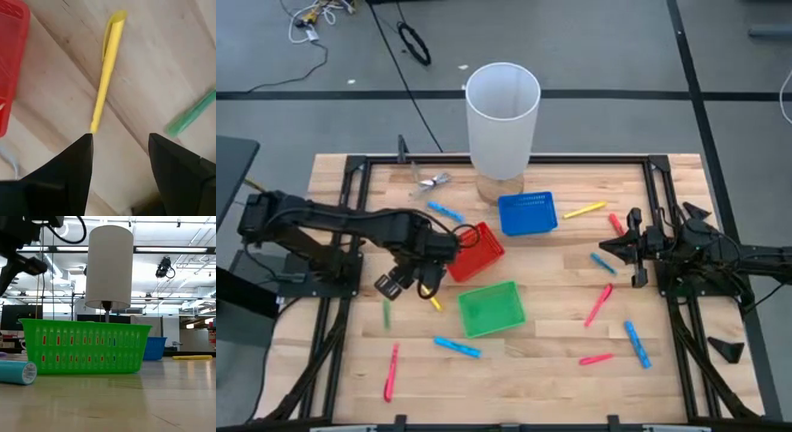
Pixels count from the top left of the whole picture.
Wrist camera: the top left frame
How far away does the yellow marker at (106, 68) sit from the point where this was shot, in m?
Around 0.210m.
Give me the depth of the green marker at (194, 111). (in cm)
Depth: 24.5cm.
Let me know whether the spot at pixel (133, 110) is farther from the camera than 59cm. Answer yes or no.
no
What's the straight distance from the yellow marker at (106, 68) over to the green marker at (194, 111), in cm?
My estimate is 12.4cm.
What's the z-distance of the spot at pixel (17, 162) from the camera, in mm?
242mm from the camera.
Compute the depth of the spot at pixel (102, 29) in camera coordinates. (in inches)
About 7.9in.
